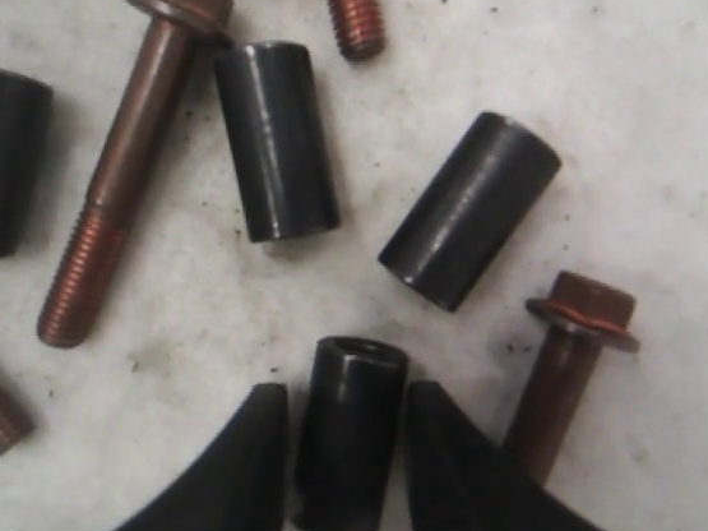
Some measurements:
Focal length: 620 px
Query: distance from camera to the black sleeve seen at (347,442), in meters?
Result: about 0.111 meters
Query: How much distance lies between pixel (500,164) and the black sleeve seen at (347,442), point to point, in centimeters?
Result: about 5.5 centimeters
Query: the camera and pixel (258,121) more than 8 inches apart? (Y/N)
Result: N
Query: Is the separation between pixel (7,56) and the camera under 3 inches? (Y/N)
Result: N
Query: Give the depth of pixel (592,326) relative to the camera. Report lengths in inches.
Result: about 4.4 inches
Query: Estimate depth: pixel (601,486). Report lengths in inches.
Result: about 5.0 inches
